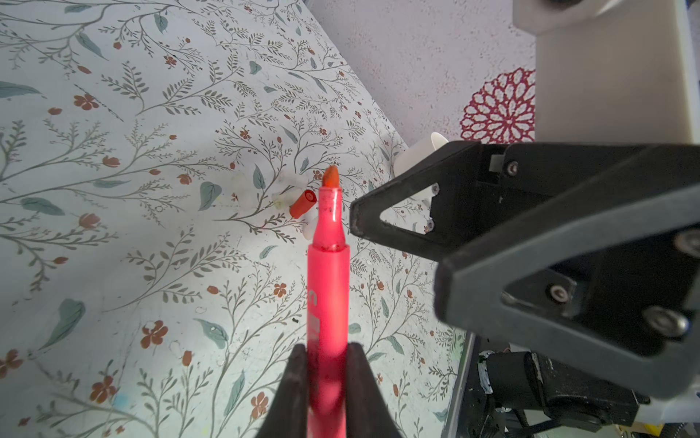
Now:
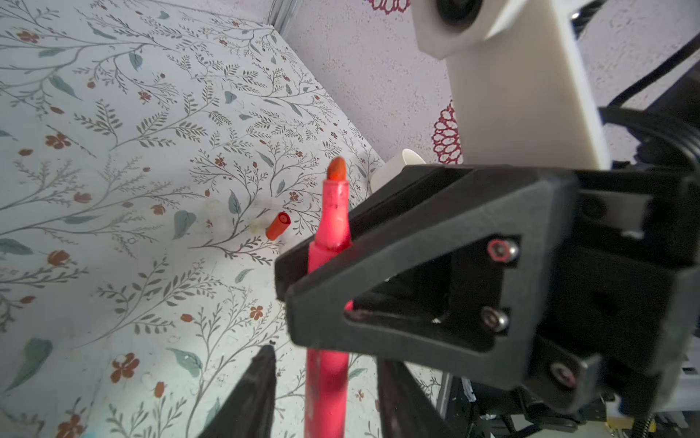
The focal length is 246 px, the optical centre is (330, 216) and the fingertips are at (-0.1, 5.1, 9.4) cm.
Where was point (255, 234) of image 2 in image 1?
[279, 210]
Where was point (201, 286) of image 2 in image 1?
[226, 259]
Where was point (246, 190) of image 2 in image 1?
[271, 165]
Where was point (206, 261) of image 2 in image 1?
[232, 235]
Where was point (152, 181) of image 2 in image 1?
[178, 149]
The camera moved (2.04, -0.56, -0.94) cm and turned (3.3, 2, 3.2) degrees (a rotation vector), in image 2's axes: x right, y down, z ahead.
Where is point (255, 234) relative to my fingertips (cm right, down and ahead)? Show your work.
Match in image 1: (279, 210)
Lens distortion: small
Without the rotation = (279, 210) rotated by (-3.3, -2, -3.2) degrees = (270, 227)
Shift in x = 270 - 255 = 15 px
Pixels from centre = 270 - 330 = -60 px
Depth = (focal length · move right - pixels from centre · move ahead) / shift = (246 · 2.04 - (-60) · (-0.94)) / 15 = (501.84 - 56.4) / 15 = 445.44 / 15 = 29.7 cm
Right of the camera ≈ -9.0 cm
Down from the camera ≈ 2.0 cm
From the fingertips = (right, down, depth) - fingertips = (-9.0, 2.0, 29.7) - (-0.1, 5.1, 9.4) = (-8.9, -3.1, 20.3) cm
If I closed now, would that point be between the fingertips? no
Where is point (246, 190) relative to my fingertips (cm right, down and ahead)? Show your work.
Match in image 1: (271, 165)
Lens distortion: small
Without the rotation = (271, 165) rotated by (-3.3, -2, -3.2) degrees = (260, 183)
Shift in x = 260 - 246 = 14 px
Pixels from centre = 260 - 330 = -70 px
Depth = (focal length · move right - pixels from centre · move ahead) / shift = (246 · 2.04 - (-70) · (-0.94)) / 14 = (501.84 - 65.8) / 14 = 436.04 / 14 = 31.1 cm
Right of the camera ≈ -10.5 cm
Down from the camera ≈ -3.1 cm
From the fingertips = (right, down, depth) - fingertips = (-10.5, -3.1, 31.1) - (-0.1, 5.1, 9.4) = (-10.4, -8.2, 21.7) cm
If I closed now, would that point be between the fingertips? no
